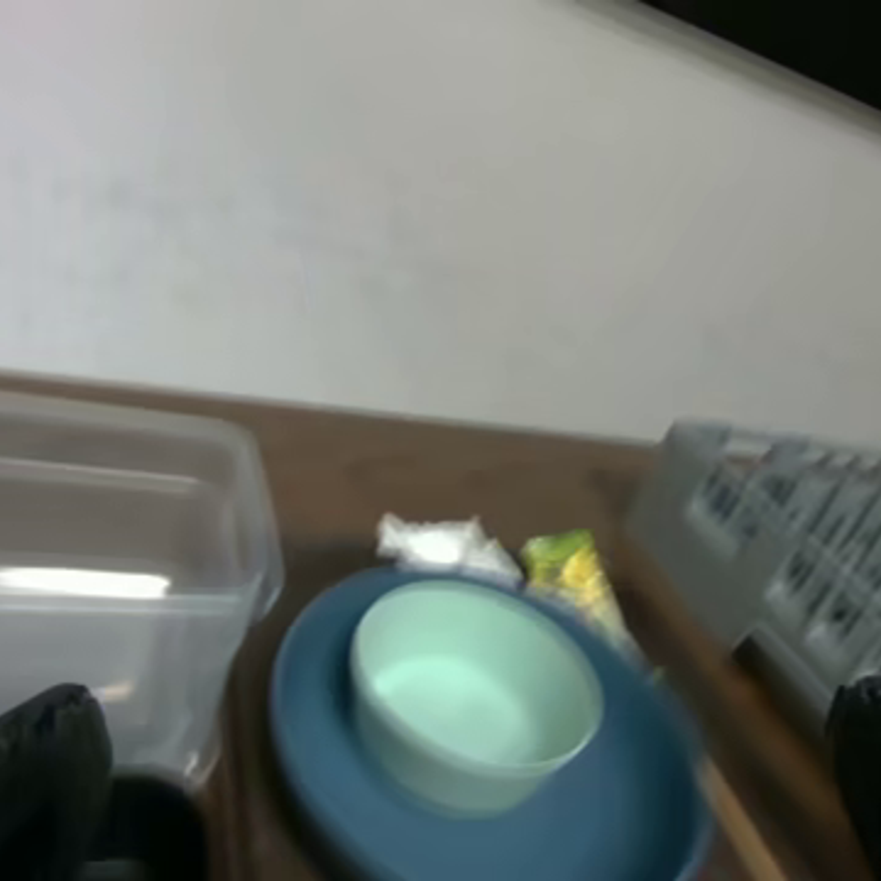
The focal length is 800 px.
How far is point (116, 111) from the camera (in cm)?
50.8
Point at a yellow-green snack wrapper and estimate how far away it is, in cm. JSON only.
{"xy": [568, 573], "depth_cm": 52.4}
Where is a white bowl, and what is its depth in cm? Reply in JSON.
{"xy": [475, 683], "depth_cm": 42.5}
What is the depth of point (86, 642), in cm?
27.6
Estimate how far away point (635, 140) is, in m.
0.673
